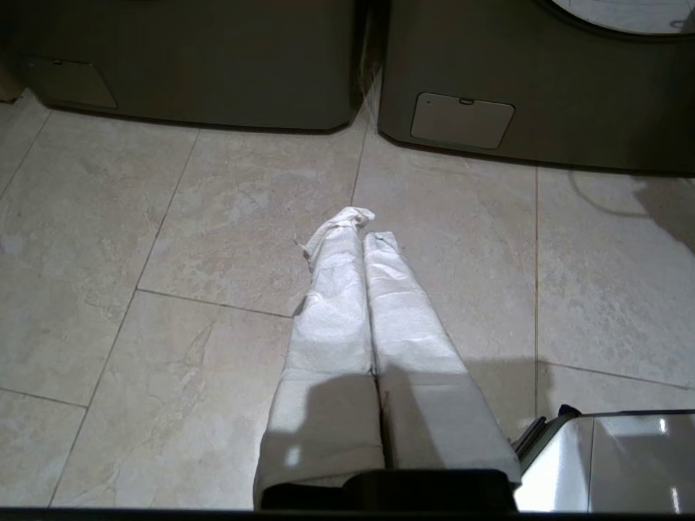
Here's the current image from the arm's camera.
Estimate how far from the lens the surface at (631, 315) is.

Approximately 81.9 centimetres

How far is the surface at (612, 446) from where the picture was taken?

Approximately 47.2 centimetres

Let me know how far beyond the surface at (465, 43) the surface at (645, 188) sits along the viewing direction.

Approximately 20.4 centimetres

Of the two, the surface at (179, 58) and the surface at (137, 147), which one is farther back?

The surface at (137, 147)

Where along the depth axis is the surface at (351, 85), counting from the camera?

Approximately 92.5 centimetres

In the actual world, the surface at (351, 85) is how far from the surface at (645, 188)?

Approximately 60.3 centimetres

